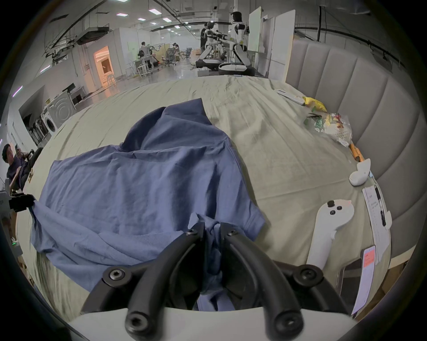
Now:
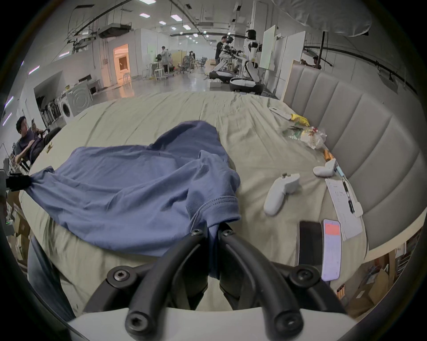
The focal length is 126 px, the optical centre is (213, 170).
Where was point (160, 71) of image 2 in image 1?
[143, 67]
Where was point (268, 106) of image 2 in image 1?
[273, 88]
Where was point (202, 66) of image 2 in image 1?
[187, 57]
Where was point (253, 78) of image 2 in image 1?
[243, 62]
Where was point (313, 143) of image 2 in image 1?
[342, 137]
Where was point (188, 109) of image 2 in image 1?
[169, 102]
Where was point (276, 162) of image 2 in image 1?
[311, 176]
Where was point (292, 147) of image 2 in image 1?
[321, 145]
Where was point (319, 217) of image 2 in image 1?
[359, 247]
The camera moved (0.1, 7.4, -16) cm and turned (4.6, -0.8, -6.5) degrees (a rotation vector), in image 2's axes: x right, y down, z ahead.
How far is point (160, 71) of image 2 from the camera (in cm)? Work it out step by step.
In image 1: (143, 67)
Lens distortion: too large to triangulate
Depth ≈ 369.6 cm
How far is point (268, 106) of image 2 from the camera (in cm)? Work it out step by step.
In image 1: (273, 88)
Lens distortion: too large to triangulate
Depth ≈ 68.3 cm
